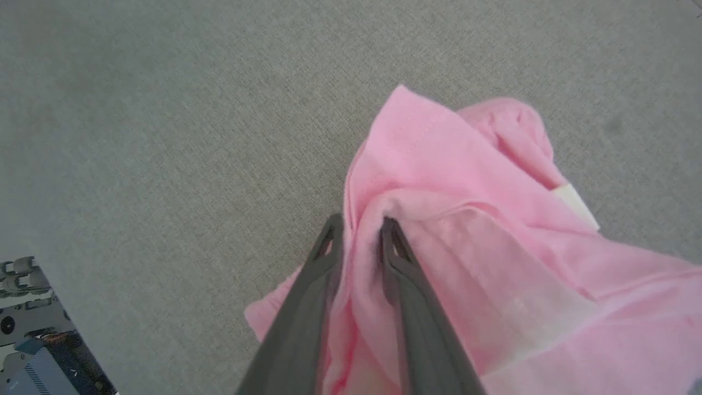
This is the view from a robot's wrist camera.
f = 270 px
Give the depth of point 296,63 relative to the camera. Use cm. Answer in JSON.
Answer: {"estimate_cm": 16}
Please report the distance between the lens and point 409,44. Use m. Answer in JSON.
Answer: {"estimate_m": 0.16}
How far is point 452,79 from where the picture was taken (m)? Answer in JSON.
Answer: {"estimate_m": 0.16}
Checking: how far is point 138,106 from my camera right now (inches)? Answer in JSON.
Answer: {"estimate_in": 6}
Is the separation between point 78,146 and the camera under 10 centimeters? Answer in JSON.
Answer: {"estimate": false}
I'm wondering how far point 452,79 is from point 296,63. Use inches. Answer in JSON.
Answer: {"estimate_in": 4}
